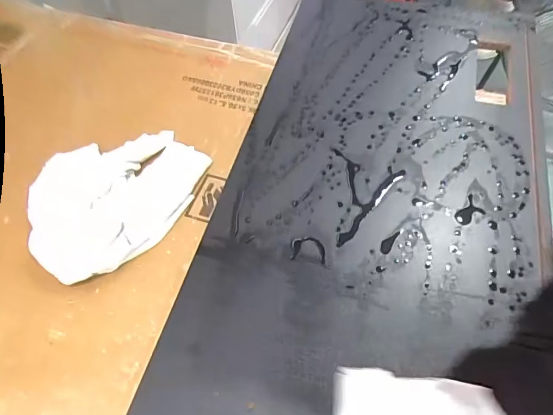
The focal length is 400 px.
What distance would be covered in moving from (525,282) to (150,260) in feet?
1.275

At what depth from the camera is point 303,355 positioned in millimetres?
373

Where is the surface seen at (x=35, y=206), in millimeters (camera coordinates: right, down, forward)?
(-272, -1, 451)

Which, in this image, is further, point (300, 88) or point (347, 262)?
point (300, 88)

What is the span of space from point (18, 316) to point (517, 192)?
0.554m

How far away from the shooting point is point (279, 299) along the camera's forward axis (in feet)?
1.315

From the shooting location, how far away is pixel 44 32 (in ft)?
2.025

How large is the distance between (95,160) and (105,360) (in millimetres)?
240

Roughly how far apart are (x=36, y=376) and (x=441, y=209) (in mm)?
444

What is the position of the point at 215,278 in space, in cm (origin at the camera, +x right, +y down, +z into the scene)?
(-6.2, 7.3, 40.9)

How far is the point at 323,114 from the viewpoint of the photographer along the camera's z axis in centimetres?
53.7

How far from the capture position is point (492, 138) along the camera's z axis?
19.50 inches

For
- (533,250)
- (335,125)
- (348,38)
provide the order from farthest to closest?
(348,38) → (335,125) → (533,250)

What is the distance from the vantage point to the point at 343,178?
18.67 inches

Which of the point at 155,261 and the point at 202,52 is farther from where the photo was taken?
the point at 202,52

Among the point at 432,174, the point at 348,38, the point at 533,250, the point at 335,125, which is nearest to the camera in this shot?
the point at 533,250

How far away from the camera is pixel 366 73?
57.3cm

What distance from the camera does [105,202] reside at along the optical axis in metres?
0.454

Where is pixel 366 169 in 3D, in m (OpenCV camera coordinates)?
(0.108, -0.045, 0.480)

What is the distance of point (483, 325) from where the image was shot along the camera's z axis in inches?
14.78

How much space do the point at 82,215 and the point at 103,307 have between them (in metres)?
0.106

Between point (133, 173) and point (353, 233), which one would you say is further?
point (133, 173)

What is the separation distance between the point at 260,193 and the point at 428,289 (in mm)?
207
